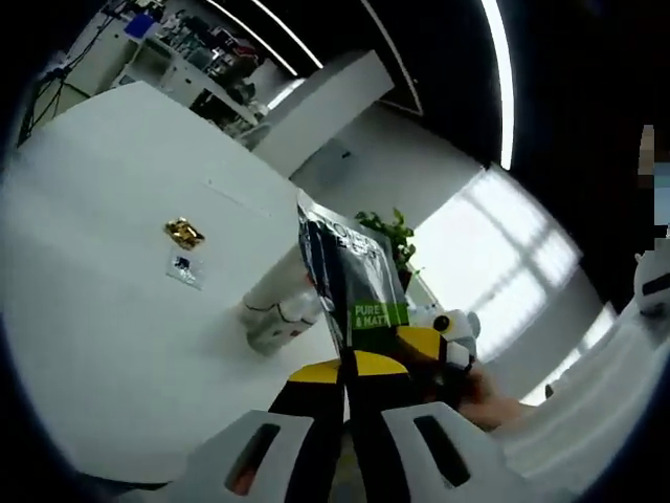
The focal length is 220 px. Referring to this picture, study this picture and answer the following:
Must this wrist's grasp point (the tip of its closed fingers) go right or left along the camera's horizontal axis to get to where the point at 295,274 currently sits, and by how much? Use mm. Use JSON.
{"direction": "left", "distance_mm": 55}

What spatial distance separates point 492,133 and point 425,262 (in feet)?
6.628

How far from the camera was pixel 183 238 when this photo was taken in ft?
0.993

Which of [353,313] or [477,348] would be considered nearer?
[353,313]

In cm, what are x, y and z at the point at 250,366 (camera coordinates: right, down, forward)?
(-12.1, 15.6, 25.5)

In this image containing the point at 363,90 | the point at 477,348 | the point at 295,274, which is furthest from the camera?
the point at 363,90

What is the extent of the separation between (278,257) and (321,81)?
2.824 meters

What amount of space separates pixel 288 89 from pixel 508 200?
17.577ft

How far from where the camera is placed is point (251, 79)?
12.109 ft

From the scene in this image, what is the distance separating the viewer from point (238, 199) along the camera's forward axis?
0.566 metres

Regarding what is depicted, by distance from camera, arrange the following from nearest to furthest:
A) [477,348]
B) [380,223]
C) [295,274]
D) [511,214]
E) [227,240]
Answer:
[295,274], [227,240], [380,223], [477,348], [511,214]

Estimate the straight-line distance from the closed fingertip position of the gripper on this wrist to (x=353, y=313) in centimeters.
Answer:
1.8

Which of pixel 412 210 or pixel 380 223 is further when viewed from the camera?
pixel 412 210

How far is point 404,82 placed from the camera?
2.561m

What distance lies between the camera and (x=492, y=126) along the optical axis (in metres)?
2.011

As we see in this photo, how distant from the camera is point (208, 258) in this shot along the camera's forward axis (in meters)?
0.332

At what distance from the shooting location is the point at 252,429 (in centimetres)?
4.8

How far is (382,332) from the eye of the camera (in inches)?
5.60

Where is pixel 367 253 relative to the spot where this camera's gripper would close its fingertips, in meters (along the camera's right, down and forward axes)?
(0.023, -0.049, 0.034)

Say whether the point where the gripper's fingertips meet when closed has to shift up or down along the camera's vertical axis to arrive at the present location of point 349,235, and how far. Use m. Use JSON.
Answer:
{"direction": "up", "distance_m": 0.061}

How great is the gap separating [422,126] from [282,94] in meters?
3.676

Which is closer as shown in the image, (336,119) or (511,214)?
(511,214)

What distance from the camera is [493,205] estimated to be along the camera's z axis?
2.173 metres

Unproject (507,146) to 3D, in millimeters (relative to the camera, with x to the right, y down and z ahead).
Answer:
(1737, -1087, 1606)

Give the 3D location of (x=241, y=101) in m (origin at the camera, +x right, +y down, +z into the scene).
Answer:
(-1.272, -1.943, 2.179)

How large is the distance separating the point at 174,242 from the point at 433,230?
2.627m

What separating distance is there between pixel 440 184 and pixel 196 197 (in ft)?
9.208
